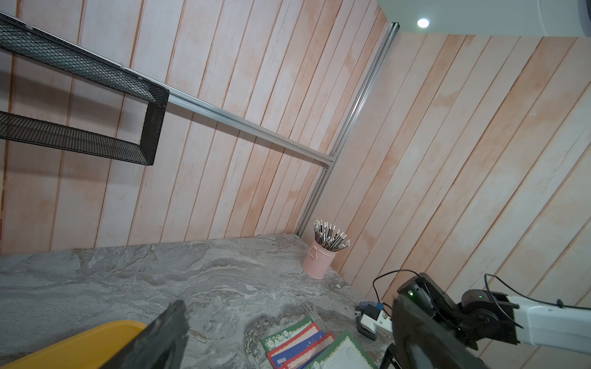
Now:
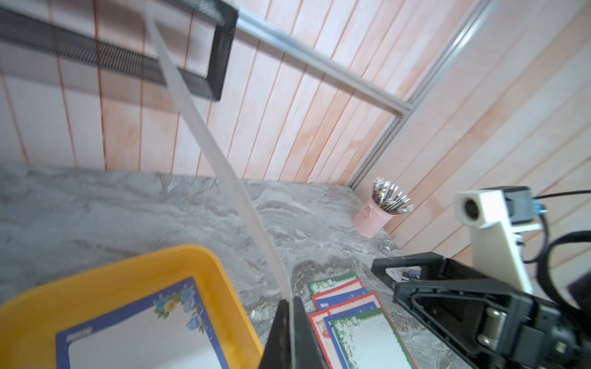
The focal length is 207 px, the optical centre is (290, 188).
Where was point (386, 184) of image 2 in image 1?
[325, 225]
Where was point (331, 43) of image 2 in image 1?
[258, 114]
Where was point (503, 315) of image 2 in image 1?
moved
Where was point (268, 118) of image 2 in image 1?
[207, 178]
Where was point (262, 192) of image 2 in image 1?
[206, 252]
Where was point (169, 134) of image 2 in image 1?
[93, 204]
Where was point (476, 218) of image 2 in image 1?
moved
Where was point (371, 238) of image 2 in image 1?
[321, 279]
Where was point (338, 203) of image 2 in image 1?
[286, 251]
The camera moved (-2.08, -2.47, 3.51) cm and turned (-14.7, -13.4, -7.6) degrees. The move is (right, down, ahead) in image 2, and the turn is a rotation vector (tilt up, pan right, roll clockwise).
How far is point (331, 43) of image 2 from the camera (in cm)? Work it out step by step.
Match in image 1: (258, 114)
Lens distortion: small, but non-square pixels can throw off triangulation
Estimated depth ≈ 52.6 cm
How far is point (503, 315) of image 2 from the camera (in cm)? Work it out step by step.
Match in image 1: it moved, so can't triangulate
Estimated depth ≈ 15.3 cm
